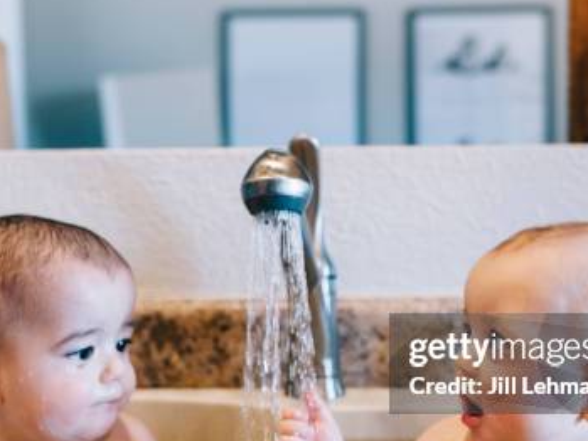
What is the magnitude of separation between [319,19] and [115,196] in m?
1.56

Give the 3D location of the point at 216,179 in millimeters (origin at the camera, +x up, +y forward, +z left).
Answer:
(52, 1086, 97)

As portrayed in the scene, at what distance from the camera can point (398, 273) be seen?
1.08 meters

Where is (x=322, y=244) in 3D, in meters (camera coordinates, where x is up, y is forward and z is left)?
(-0.03, 0.94, -0.03)

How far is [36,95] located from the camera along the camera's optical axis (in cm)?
259

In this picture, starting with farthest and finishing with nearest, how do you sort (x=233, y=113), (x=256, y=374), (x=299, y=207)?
(x=233, y=113)
(x=256, y=374)
(x=299, y=207)

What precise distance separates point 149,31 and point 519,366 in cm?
211

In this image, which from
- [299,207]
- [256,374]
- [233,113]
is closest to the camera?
[299,207]

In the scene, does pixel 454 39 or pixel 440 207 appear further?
pixel 454 39

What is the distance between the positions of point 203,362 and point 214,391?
4 cm

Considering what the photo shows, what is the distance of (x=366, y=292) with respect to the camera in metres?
1.08

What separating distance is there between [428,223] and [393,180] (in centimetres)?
7

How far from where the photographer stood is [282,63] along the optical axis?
8.18 ft

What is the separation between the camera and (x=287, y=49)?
8.20ft

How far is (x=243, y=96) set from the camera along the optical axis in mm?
2502

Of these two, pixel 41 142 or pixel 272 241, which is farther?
pixel 41 142

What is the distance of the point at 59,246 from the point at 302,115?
5.68 ft

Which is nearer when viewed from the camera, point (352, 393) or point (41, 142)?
point (352, 393)

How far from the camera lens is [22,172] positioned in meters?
1.09

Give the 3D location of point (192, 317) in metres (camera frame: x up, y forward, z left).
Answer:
(-0.11, 1.02, 0.12)

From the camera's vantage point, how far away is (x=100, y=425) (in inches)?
31.3

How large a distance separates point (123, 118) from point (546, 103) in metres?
1.21

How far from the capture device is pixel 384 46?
8.33ft
